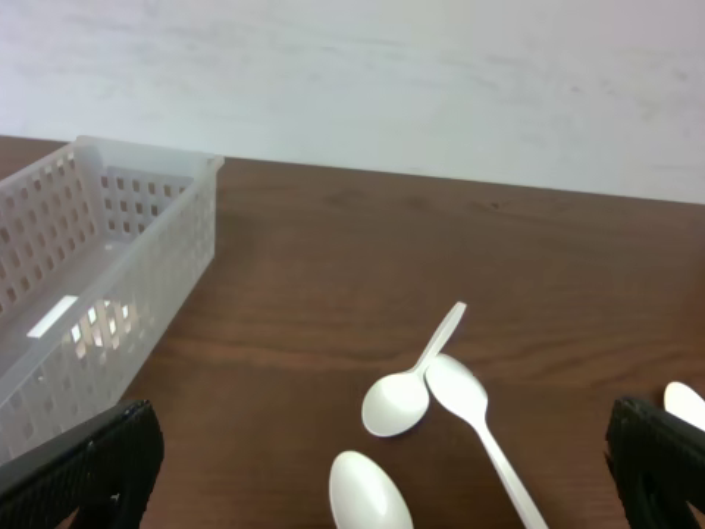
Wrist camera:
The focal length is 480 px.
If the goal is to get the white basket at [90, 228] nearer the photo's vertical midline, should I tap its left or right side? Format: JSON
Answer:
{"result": "left"}
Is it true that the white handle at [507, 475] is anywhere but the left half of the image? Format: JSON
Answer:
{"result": "yes"}
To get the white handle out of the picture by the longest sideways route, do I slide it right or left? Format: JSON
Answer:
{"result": "left"}
